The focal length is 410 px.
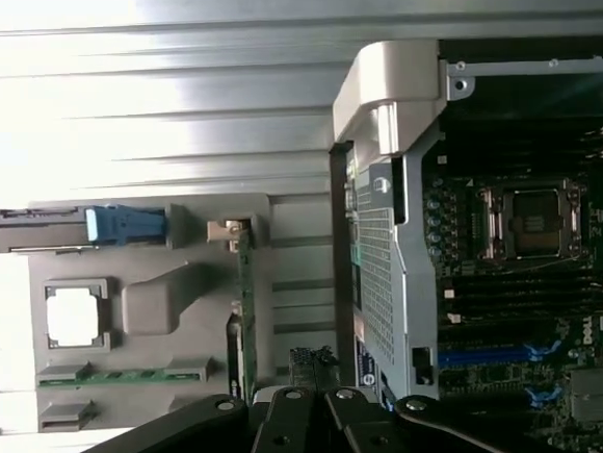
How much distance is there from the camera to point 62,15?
37.0 cm

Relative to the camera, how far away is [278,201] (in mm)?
380

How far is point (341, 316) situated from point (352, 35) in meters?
0.256

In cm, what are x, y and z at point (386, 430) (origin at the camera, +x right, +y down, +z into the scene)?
(1.8, 4.4, 8.7)

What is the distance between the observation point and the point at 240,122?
37.7 cm

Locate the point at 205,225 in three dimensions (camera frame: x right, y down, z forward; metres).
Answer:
(-0.087, -0.001, 0.370)

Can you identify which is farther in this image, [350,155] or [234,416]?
[350,155]

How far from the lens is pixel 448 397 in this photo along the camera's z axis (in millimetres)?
368

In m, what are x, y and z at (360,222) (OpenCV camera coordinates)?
(0.045, -0.003, 0.319)

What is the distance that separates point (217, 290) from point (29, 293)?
17.3 cm

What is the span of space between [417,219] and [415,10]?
9.87 inches

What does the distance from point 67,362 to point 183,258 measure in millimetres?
142

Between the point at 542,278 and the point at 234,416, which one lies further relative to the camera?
the point at 542,278

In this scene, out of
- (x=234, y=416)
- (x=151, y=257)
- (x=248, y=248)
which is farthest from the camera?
(x=151, y=257)

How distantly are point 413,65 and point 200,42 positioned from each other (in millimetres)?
238

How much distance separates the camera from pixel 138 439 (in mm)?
83

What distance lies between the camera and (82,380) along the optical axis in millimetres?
340

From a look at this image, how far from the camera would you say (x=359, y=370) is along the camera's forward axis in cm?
36.5

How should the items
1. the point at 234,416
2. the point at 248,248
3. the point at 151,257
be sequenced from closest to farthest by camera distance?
the point at 234,416 → the point at 248,248 → the point at 151,257

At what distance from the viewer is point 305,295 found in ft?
1.245

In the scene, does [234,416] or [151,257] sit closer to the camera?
[234,416]

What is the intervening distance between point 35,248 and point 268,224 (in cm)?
19.5

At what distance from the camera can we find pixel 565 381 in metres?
0.372
